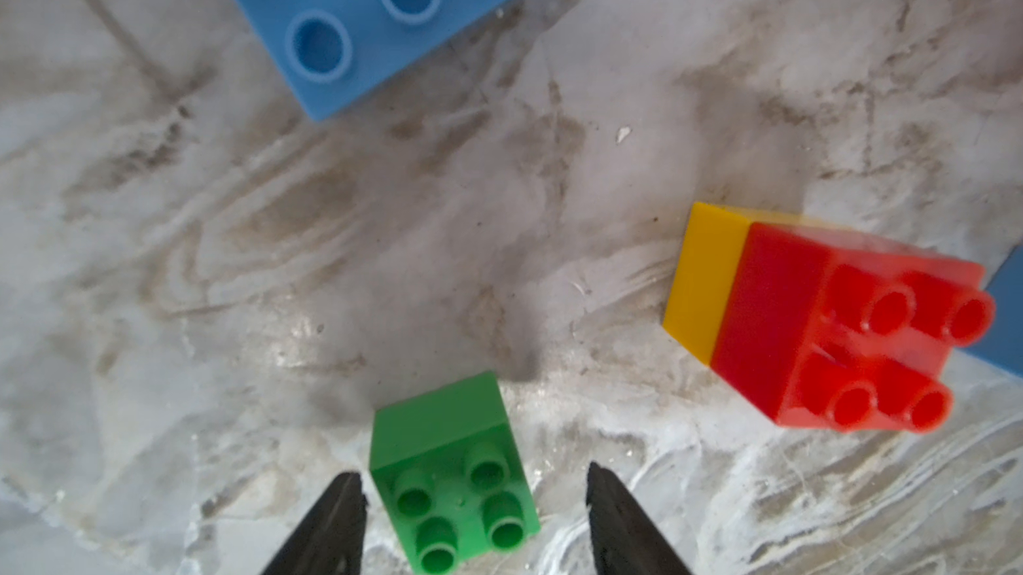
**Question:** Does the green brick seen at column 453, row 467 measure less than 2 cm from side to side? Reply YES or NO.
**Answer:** NO

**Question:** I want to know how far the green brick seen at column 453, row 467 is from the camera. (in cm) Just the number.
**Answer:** 9.5

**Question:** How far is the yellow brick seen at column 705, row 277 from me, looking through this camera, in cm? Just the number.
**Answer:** 10.0

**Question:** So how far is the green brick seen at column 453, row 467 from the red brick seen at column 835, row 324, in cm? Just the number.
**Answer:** 7.8

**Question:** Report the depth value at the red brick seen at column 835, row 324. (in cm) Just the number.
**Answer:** 7.8

